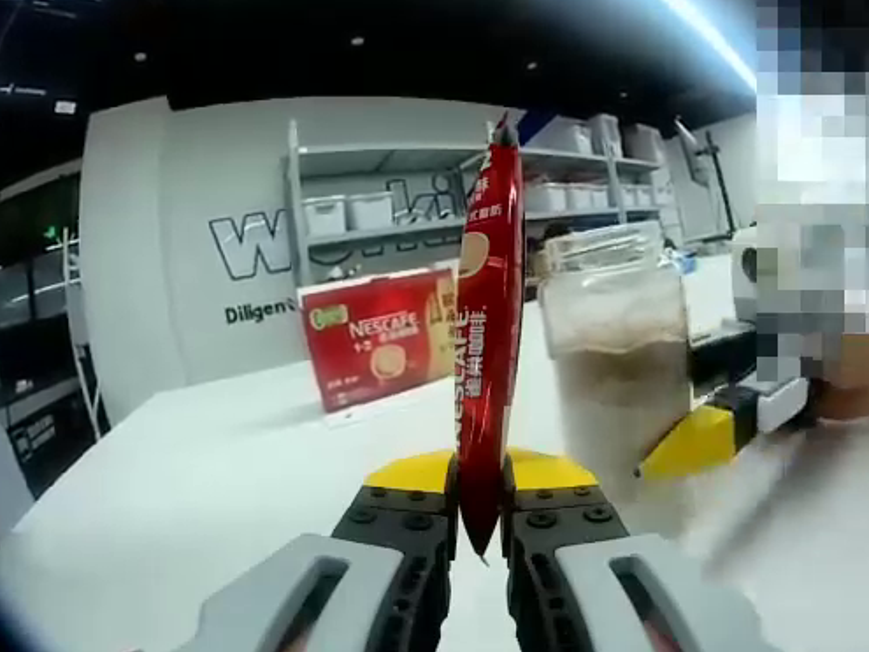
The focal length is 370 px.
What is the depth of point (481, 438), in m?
0.09
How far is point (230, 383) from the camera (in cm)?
74.6
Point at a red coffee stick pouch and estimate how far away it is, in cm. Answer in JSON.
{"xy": [490, 329], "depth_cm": 9.4}
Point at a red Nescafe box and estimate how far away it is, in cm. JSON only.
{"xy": [373, 331], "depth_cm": 51.0}
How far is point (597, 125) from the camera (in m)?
3.70
